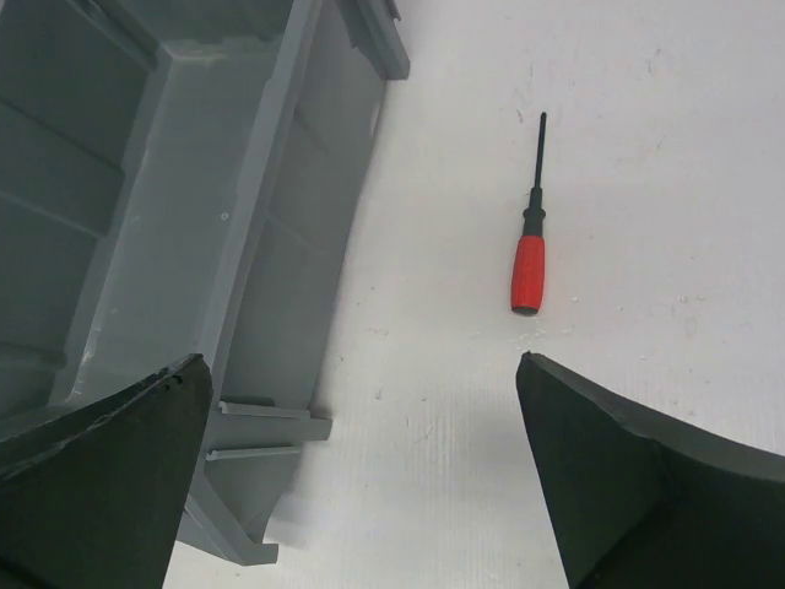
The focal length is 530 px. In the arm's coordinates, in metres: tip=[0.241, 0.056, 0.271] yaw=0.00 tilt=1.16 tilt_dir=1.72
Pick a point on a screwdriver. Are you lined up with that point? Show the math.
Screwdriver: pixel (530, 263)
Spot straight below the gripper: (481, 410)
Gap right in the image ≈ 0.042 m
Gap up in the image ≈ 0.102 m
Image right, in the arm's axes = (cos(yaw), sin(yaw)) = (cos(0.00), sin(0.00)) = (1.000, 0.000)
Image up, in the arm's axes = (-sin(yaw), cos(yaw)) = (0.000, 1.000)
Move = gap right × image right + gap up × image up = 0.042 × (1.000, 0.000) + 0.102 × (0.000, 1.000) = (0.042, 0.102) m
New position = tip + move = (0.241, 0.056) + (0.042, 0.102) = (0.283, 0.158) m
Distance to move = √(0.042² + 0.102²) = 0.110 m
Lined up (within 0.02 m)? 0.110 ≥ 0.02, so no
